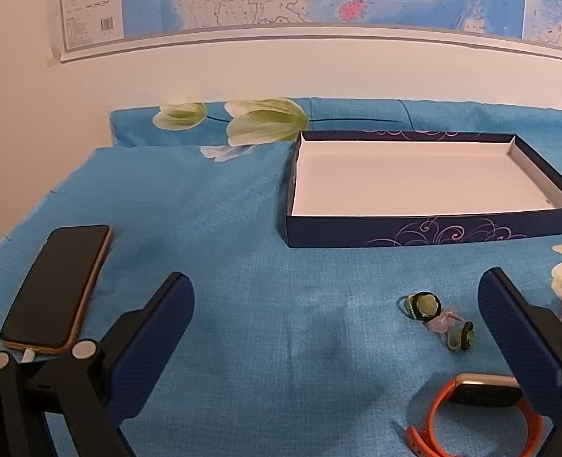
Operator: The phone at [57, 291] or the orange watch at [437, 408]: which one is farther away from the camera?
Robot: The more distant is the phone.
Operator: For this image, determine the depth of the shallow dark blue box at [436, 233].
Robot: The shallow dark blue box at [436, 233] sits about 10.9 in away.
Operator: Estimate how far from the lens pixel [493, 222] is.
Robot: Maybe 10.4 in.
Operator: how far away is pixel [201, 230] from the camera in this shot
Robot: Pixel [201, 230] sits about 12.6 in away.
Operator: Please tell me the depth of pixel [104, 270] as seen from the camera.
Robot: Pixel [104, 270] sits about 10.9 in away.
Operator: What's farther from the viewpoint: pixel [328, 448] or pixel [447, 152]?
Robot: That would be pixel [447, 152].
